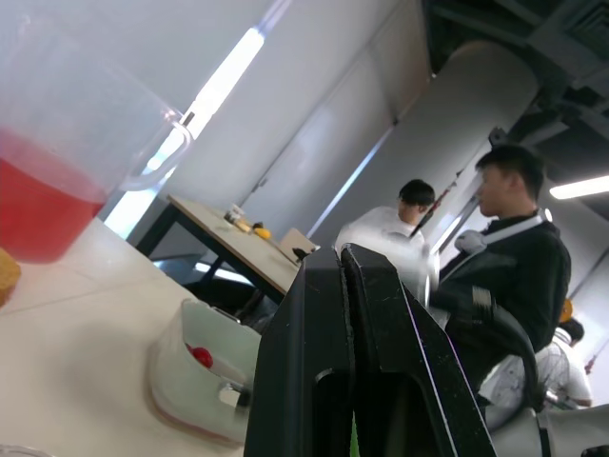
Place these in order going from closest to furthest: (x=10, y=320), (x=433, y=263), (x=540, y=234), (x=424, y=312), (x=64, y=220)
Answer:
(x=424, y=312), (x=433, y=263), (x=10, y=320), (x=64, y=220), (x=540, y=234)

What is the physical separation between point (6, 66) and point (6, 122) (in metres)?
0.06

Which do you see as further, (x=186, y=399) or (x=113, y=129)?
(x=113, y=129)

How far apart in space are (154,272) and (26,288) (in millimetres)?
293

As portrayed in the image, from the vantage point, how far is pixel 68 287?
46.5 centimetres

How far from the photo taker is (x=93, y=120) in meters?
0.44

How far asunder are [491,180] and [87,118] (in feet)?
3.49

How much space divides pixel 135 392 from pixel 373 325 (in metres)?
0.39

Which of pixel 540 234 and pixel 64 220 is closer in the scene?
pixel 64 220

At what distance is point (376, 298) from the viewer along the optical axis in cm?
6.7

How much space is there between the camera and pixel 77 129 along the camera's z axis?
0.43 m

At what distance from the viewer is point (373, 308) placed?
0.210 ft

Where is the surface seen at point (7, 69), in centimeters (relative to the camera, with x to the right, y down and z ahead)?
(-33.1, -17.7, 40.6)

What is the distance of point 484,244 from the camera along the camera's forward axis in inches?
41.49

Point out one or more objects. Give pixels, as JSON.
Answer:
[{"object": "red cherry", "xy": [201, 357]}]

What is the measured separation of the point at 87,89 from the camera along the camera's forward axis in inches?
16.69

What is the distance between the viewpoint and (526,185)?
3.549 feet

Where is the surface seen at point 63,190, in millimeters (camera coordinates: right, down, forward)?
(-290, -46, 438)
